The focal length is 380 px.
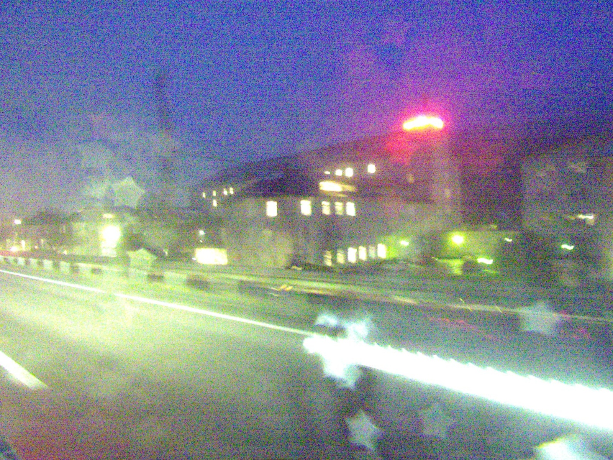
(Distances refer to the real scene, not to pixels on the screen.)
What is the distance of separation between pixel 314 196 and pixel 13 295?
1698 inches

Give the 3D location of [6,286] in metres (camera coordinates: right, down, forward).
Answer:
(-9.42, 1.74, 11.38)

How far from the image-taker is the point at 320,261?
52713mm

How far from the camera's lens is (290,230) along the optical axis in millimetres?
48071

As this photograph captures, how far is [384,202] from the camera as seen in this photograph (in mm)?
67095

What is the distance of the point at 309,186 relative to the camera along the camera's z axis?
54944mm

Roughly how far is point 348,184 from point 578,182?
38.7 meters

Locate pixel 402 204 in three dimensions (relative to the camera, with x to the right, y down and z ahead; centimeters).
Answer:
(1790, -453, 7274)

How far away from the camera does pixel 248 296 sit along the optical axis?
2252 cm

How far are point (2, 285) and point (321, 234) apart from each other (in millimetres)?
34277

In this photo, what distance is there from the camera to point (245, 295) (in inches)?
898

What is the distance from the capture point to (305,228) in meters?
50.5

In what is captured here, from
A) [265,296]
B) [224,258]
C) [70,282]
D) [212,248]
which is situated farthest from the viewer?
[212,248]

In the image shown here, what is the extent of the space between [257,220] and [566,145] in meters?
53.3

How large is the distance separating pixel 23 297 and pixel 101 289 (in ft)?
6.34

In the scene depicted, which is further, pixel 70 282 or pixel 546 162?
pixel 546 162

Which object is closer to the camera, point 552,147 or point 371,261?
point 371,261

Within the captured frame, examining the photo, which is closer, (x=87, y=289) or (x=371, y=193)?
(x=87, y=289)

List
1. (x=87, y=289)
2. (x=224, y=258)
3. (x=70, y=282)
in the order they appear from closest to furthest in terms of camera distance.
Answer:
(x=87, y=289), (x=70, y=282), (x=224, y=258)

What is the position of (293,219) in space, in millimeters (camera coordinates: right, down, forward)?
(-1676, -1354, 48630)

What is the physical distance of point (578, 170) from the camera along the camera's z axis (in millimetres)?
65726

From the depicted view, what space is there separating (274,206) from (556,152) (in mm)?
50536

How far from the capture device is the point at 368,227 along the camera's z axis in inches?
2468
